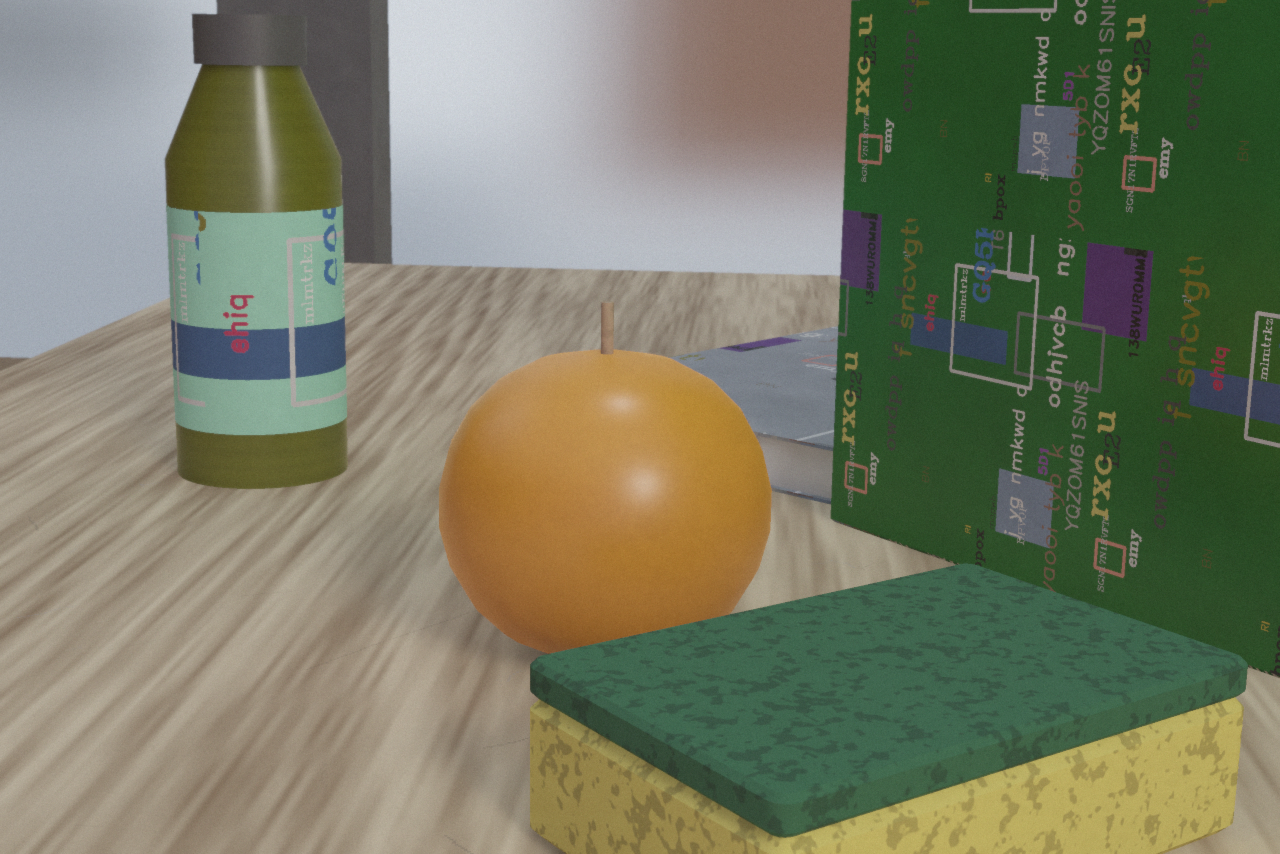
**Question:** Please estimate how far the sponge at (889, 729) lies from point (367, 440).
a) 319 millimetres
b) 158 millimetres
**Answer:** a

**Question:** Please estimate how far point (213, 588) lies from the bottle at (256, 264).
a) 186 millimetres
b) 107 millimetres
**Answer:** b

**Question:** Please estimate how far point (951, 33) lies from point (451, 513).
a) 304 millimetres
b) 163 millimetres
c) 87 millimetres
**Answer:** b

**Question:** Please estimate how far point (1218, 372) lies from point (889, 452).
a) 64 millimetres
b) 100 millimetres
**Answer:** b

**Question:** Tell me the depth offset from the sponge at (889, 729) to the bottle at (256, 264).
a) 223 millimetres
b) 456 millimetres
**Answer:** a

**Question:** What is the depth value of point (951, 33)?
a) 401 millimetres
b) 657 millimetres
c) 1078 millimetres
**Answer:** a

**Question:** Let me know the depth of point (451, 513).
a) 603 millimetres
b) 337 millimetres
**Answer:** b

